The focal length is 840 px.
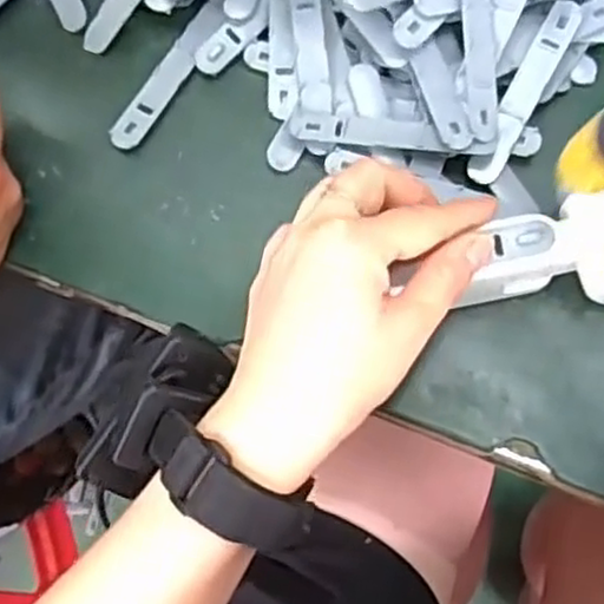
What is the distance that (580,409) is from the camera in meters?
0.357

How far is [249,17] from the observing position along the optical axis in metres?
0.423

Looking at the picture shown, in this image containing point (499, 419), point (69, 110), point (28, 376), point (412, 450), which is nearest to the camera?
point (499, 419)

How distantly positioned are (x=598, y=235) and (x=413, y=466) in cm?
22.9

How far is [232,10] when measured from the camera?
422 millimetres

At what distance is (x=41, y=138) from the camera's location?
42.9cm

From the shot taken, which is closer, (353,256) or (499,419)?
(353,256)

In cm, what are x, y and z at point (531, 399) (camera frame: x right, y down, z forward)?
(10.0, 4.2, 35.8)

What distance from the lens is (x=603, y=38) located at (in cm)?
40.0

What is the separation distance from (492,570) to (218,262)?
0.785 m

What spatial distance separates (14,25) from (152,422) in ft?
0.810

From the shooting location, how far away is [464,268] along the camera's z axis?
0.323 metres

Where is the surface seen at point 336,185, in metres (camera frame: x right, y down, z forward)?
(0.014, -0.046, 0.332)

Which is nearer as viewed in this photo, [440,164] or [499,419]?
[499,419]

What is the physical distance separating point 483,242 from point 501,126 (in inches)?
3.24

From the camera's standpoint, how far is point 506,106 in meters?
0.386

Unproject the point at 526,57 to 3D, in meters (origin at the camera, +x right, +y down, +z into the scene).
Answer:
(0.106, -0.115, 0.391)

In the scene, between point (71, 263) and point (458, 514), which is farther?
point (458, 514)

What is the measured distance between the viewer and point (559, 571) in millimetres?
592

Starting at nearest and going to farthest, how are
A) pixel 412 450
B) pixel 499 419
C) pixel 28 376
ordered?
1. pixel 499 419
2. pixel 412 450
3. pixel 28 376

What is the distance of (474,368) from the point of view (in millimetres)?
364

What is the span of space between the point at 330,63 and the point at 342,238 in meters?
0.139

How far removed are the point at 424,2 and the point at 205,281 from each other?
0.162m
